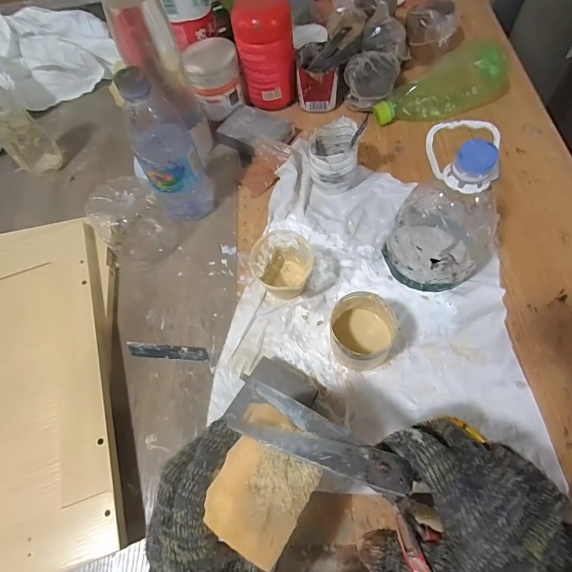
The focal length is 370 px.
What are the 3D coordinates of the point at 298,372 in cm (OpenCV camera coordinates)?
(1.4, 9.5, 40.3)

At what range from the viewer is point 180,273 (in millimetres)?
476

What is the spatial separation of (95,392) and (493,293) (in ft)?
1.475

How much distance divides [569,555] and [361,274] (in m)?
0.297

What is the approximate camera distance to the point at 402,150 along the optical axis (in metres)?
0.530

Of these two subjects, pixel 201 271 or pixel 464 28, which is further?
pixel 464 28

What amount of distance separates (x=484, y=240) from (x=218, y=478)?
317mm

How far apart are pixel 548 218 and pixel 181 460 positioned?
49.5cm

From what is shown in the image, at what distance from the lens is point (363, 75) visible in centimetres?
52.6

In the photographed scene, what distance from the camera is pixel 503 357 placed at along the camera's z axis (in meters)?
0.390

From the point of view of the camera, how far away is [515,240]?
1.483 feet

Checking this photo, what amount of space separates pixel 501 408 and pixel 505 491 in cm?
16.4

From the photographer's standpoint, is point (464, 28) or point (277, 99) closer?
point (277, 99)

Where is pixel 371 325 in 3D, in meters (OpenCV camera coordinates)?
(0.092, 0.042, 0.393)

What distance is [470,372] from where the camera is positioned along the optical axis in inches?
15.29

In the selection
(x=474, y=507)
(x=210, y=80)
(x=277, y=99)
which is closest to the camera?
(x=474, y=507)

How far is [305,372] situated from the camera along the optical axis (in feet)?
1.320

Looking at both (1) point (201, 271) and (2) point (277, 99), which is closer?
(1) point (201, 271)

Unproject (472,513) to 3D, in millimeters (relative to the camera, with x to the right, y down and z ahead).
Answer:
(112, 137, 221)

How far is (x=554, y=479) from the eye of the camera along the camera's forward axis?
0.338 m

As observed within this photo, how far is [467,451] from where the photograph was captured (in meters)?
0.248

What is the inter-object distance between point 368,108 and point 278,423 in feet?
1.643

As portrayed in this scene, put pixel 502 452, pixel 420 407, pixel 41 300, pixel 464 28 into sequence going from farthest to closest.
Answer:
1. pixel 464 28
2. pixel 41 300
3. pixel 420 407
4. pixel 502 452
